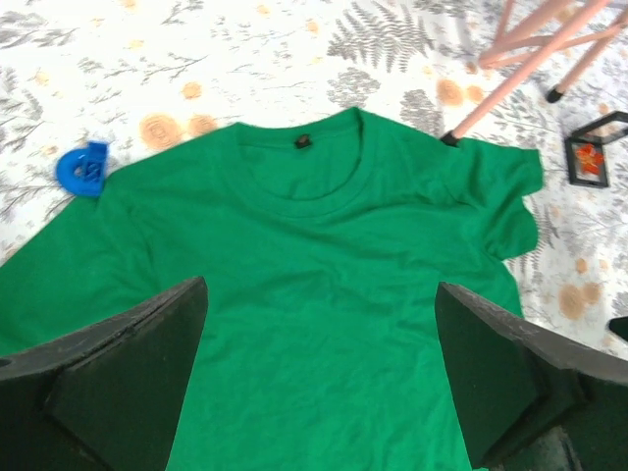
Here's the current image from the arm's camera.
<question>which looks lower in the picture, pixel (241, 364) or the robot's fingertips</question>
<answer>pixel (241, 364)</answer>
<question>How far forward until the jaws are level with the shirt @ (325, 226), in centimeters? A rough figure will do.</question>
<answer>~21 cm</answer>
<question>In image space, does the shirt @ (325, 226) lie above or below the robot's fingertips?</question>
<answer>above</answer>
